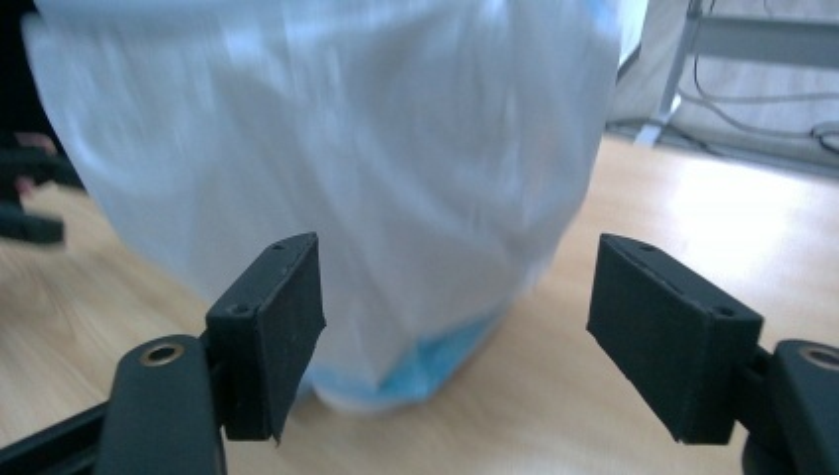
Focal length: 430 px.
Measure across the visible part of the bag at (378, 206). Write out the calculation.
Real span ≈ 18.9 cm
Edges: (101, 206), (578, 206)
Span in pixels = 578 - 101 = 477 px
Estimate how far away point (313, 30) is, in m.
0.11
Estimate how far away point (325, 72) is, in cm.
11.8
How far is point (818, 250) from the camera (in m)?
0.34
